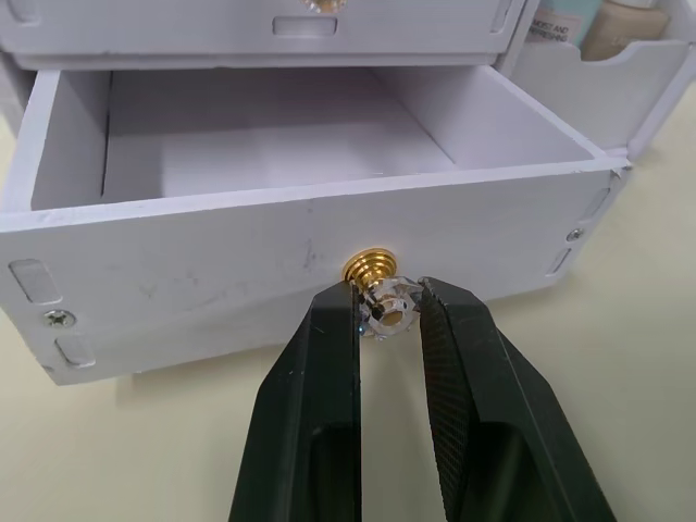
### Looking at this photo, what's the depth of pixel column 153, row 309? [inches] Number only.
3.5

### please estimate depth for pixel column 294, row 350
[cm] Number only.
7.3

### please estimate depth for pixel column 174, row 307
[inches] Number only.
3.6

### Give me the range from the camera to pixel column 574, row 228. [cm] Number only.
11.9

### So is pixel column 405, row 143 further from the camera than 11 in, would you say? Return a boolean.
False

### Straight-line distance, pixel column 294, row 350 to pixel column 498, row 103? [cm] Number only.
11.7

